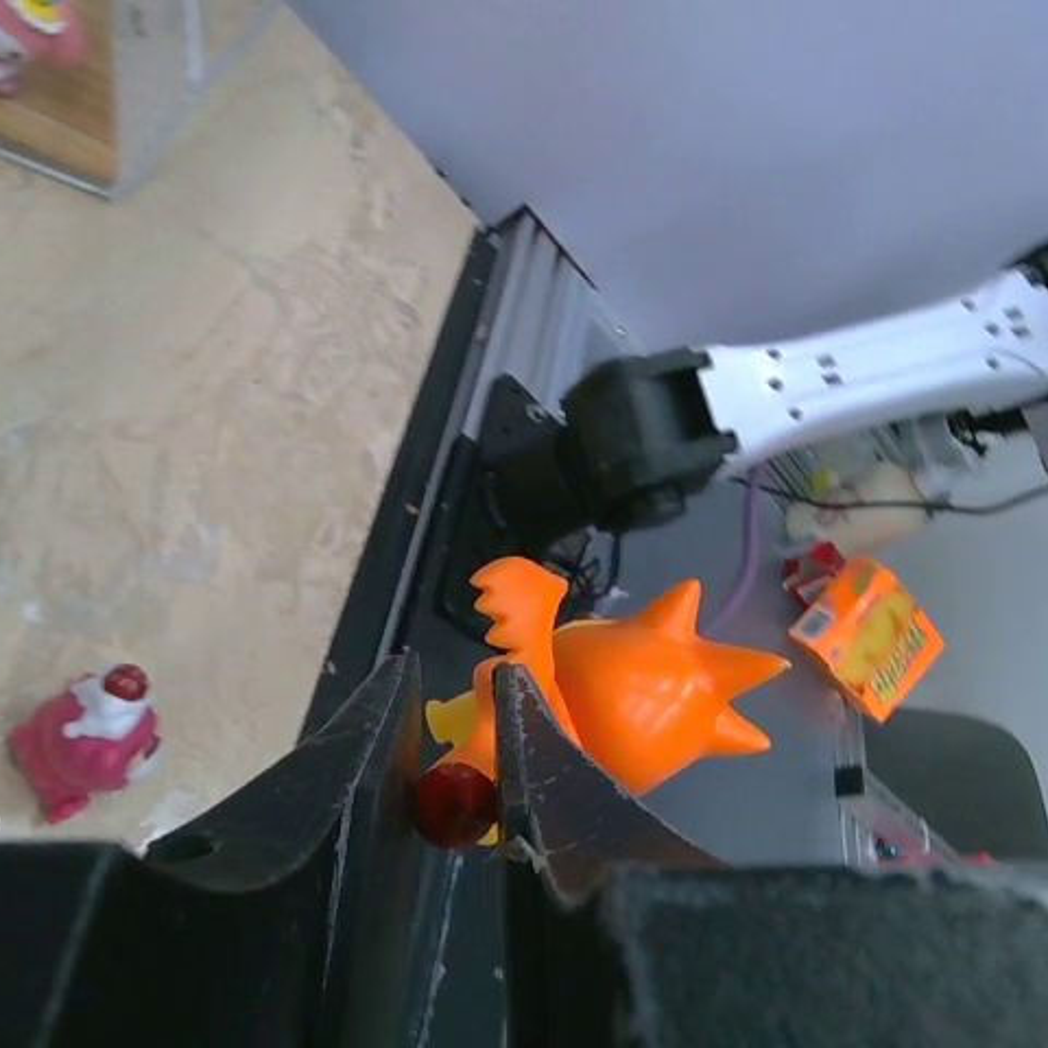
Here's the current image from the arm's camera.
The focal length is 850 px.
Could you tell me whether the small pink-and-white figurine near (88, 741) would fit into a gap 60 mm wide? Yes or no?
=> yes
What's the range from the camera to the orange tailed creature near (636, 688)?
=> The distance from the camera to the orange tailed creature near (636, 688) is 168 mm.
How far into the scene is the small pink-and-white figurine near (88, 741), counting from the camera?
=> From the viewpoint of this photo, the small pink-and-white figurine near (88, 741) is 260 mm away.
